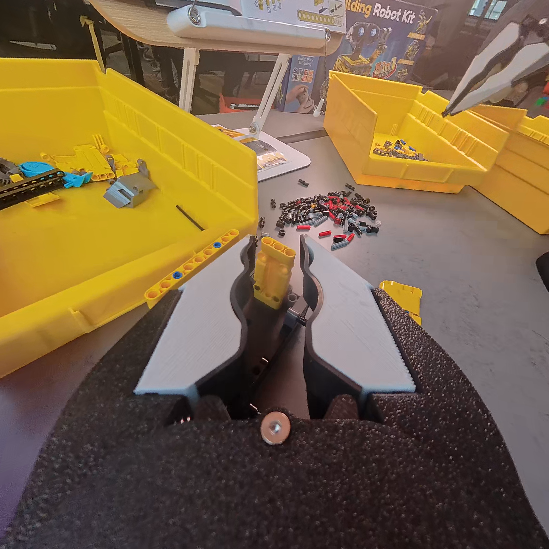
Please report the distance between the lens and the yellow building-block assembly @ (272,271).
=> 0.170 metres.
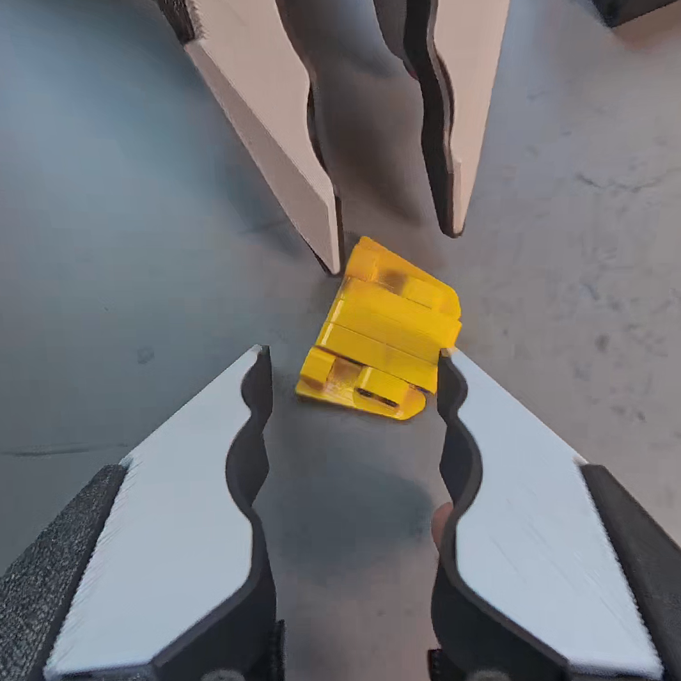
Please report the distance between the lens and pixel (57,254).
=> 0.171 metres.
